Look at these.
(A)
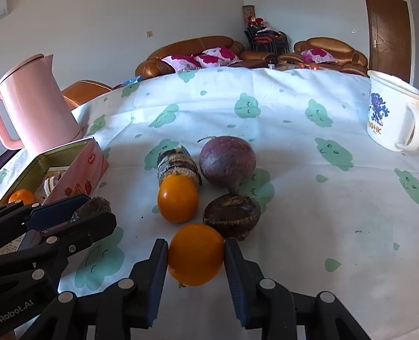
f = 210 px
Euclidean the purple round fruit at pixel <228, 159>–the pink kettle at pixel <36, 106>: 38.4 centimeters
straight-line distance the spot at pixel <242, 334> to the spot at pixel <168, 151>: 16.8 centimeters
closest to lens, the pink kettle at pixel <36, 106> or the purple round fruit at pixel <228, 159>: the purple round fruit
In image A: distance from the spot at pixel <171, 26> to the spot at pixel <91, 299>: 338.2 centimeters
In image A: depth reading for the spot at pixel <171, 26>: 252.0 centimeters
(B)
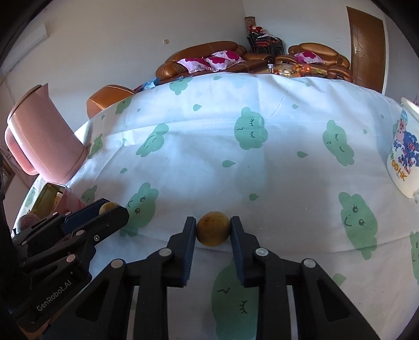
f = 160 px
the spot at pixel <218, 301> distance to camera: 8.9 centimeters
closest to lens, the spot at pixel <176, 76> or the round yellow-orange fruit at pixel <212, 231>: the round yellow-orange fruit at pixel <212, 231>
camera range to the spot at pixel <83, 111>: 156.9 centimeters
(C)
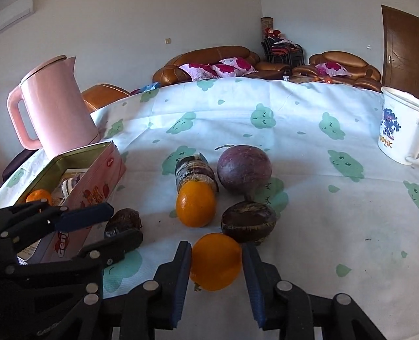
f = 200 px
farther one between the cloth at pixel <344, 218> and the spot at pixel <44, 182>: the spot at pixel <44, 182>
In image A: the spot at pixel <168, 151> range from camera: 19.7 centimeters
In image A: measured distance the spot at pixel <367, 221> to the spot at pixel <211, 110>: 28.8 centimeters
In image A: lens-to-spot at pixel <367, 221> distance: 13.5 centimeters
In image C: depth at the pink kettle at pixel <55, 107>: 30.2 centimeters
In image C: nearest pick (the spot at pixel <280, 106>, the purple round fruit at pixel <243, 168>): the purple round fruit at pixel <243, 168>
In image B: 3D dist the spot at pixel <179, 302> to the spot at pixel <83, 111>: 253.9 centimeters
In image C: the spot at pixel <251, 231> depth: 13.2 centimeters
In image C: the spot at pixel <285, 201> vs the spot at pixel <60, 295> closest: the spot at pixel <60, 295>
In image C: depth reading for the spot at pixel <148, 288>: 6.8 centimeters
